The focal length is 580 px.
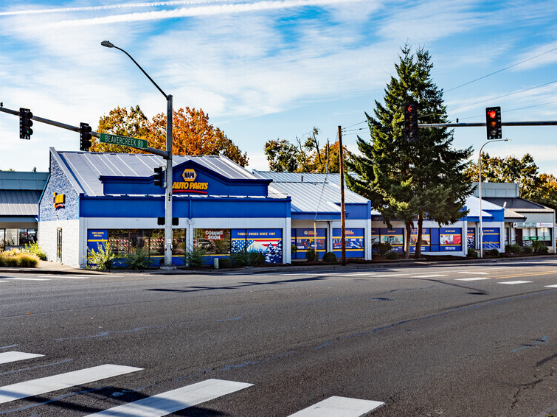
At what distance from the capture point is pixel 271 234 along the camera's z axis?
1433 inches

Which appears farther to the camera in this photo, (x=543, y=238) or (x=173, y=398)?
(x=543, y=238)

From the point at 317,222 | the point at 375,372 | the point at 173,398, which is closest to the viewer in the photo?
the point at 173,398

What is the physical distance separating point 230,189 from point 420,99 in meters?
17.4

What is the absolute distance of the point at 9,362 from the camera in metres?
7.86

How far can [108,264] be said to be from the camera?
98.0 ft

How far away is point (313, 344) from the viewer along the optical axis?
937cm

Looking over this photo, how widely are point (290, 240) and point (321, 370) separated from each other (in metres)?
29.1

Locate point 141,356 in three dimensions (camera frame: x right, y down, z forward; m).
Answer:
(-1.99, 2.15, 8.34)

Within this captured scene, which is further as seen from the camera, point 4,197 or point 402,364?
point 4,197

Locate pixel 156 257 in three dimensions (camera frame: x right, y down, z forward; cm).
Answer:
(-684, 276, 3232)

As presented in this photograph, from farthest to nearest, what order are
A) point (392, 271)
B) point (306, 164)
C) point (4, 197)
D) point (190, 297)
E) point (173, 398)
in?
1. point (306, 164)
2. point (4, 197)
3. point (392, 271)
4. point (190, 297)
5. point (173, 398)

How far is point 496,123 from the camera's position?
18155mm

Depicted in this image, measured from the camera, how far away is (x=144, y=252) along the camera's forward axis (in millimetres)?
30588

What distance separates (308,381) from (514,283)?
16.6m

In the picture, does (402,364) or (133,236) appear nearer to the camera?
(402,364)

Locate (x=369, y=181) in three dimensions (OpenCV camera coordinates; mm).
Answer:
(7058, -2097, 45253)

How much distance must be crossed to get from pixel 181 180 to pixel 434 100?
21205 millimetres

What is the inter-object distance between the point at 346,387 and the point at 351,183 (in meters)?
38.7

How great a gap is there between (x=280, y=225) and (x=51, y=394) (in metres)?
30.3

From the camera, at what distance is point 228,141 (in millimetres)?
60842

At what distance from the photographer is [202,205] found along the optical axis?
34290mm

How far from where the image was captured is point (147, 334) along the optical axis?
10.1 meters
